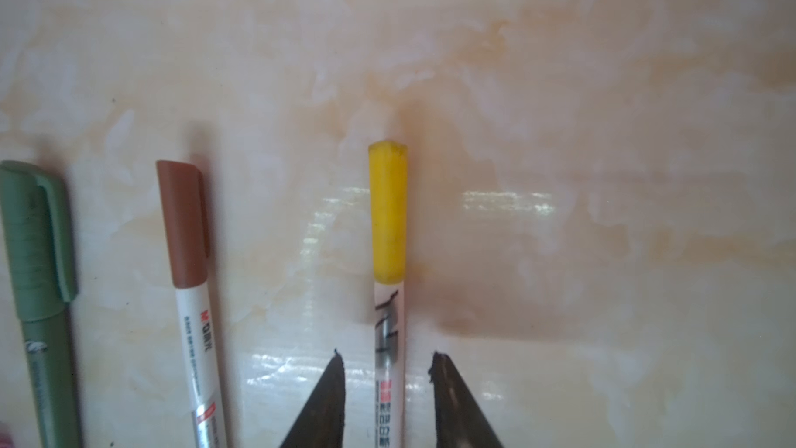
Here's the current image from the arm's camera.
Question: If the yellow cap at pixel column 385, row 197 is going to bump into the red cap at pixel column 178, row 177 by moving sideways, it has to move which way in the picture, left or right?
Answer: left

Question: Which way, left or right, should a helper shove the red cap at pixel column 178, row 177, as seen by the camera, so the gap between it and the gripper grows?
Answer: left

